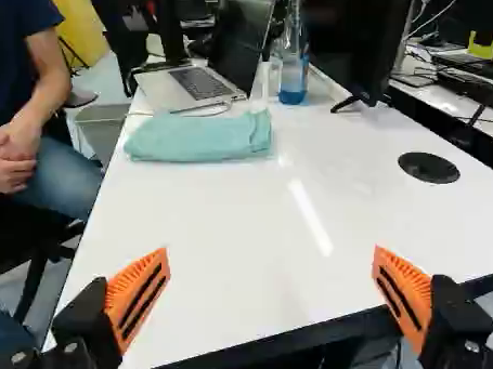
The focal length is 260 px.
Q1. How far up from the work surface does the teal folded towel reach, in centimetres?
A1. 2.5cm.

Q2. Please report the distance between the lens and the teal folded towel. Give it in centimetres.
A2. 44.2cm.

